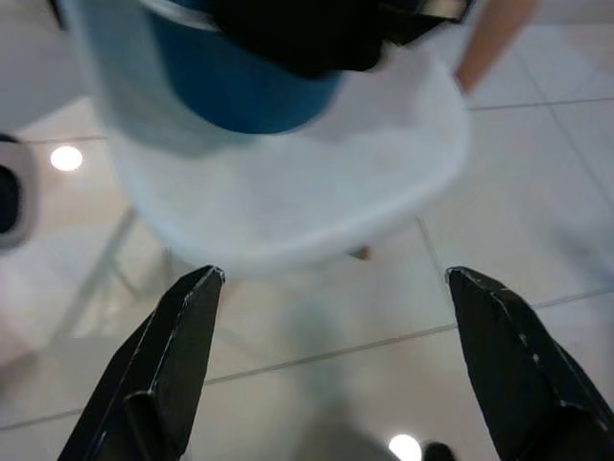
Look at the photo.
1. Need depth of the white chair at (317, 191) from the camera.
Roughly 457mm from the viewpoint.
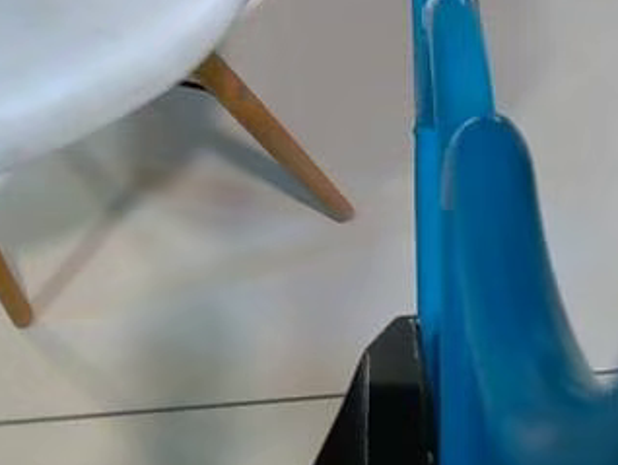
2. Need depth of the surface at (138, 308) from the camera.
Roughly 815mm from the viewpoint.
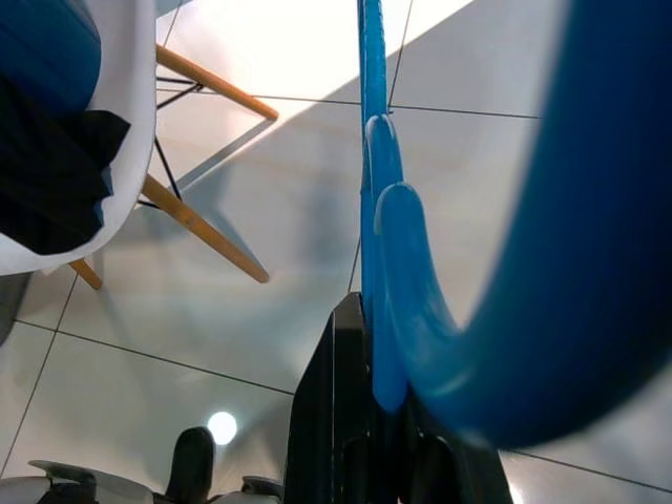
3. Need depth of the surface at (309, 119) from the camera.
Roughly 825mm from the viewpoint.
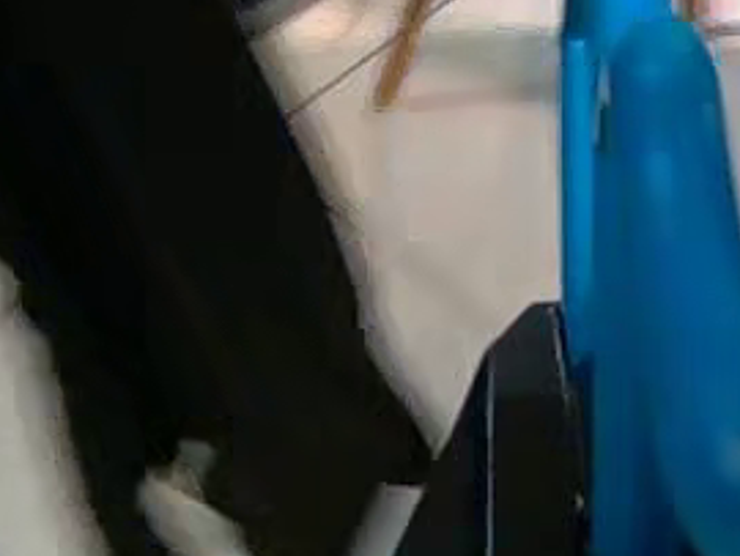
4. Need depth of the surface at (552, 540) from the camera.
Roughly 71mm from the viewpoint.
